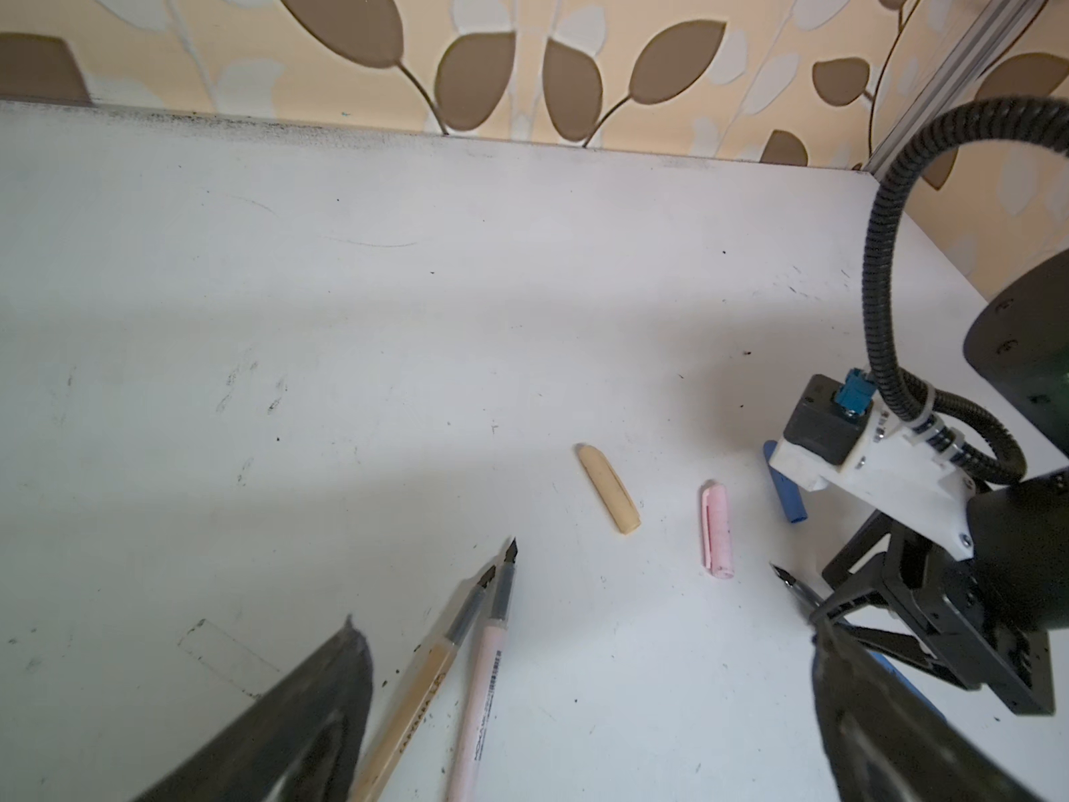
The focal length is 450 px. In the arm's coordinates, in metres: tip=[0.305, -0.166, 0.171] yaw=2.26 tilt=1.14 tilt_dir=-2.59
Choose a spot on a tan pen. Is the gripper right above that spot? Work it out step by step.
Tan pen: pixel (395, 736)
Spot straight below the gripper: (495, 721)
Error right in the picture ≈ -0.044 m
Error up in the picture ≈ -0.006 m
Picture right, in the arm's axes = (cos(yaw), sin(yaw)) = (cos(2.26), sin(2.26)) = (-0.636, 0.772)
Picture up, in the arm's axes = (-sin(yaw), cos(yaw)) = (-0.772, -0.636)
Move = error right * picture right + error up * picture up = -0.044 * (-0.636, 0.772) + (-0.006) * (-0.772, -0.636) = (0.033, -0.030) m
Goal = tip + move = (0.305, -0.166) + (0.033, -0.030) = (0.338, -0.196) m
Distance to move = sqrt(0.033^2 + (-0.030)^2) = 0.045 m
Lined up (within 0.02 m)? 0.045 >= 0.02, so no
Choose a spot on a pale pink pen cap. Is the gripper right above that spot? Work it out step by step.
Pale pink pen cap: pixel (716, 536)
Spot straight below the gripper: (495, 721)
Error right in the picture ≈ 0.128 m
Error up in the picture ≈ 0.094 m
Picture right, in the arm's axes = (cos(yaw), sin(yaw)) = (cos(2.26), sin(2.26)) = (-0.636, 0.772)
Picture up, in the arm's axes = (-sin(yaw), cos(yaw)) = (-0.772, -0.636)
Move = error right * picture right + error up * picture up = 0.128 * (-0.636, 0.772) + 0.094 * (-0.772, -0.636) = (-0.154, 0.039) m
Goal = tip + move = (0.305, -0.166) + (-0.154, 0.039) = (0.151, -0.127) m
Distance to move = sqrt((-0.154)^2 + 0.039^2) = 0.159 m
Lined up (within 0.02 m)? 0.159 >= 0.02, so no
